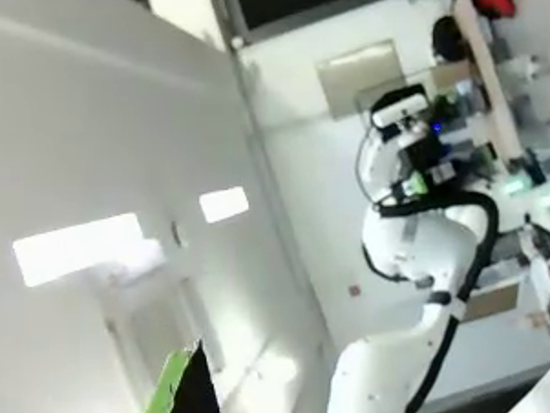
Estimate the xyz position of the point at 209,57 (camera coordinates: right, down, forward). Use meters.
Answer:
(-0.577, -1.256, 5.583)

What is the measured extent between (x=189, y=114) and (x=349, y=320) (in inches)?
93.26

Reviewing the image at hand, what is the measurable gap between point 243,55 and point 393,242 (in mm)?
5278

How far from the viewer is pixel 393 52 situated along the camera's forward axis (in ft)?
18.838

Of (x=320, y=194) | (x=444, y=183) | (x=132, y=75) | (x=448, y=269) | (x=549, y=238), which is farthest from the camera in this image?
(x=320, y=194)

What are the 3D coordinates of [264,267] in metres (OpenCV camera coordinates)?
(-0.085, 0.445, 4.859)

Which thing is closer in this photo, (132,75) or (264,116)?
(132,75)

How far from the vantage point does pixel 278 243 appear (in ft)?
17.888

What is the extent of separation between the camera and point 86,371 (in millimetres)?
2485

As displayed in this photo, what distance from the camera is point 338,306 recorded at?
5.835 meters

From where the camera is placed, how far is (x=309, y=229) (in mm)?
5932

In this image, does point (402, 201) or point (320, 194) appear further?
point (320, 194)

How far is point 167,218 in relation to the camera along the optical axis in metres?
3.691

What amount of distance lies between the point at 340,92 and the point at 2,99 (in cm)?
371.5

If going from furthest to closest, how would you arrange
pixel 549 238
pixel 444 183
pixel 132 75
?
1. pixel 132 75
2. pixel 549 238
3. pixel 444 183

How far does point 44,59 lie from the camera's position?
305.2 centimetres

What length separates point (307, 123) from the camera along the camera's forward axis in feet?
19.530

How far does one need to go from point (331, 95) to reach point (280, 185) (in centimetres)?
92.2

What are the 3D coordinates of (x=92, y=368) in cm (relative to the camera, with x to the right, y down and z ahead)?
(-73.2, 63.6, 253.6)

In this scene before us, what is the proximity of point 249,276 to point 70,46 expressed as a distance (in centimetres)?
199.3

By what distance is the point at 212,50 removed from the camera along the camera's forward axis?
571.4 cm

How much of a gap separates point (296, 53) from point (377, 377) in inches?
206.30
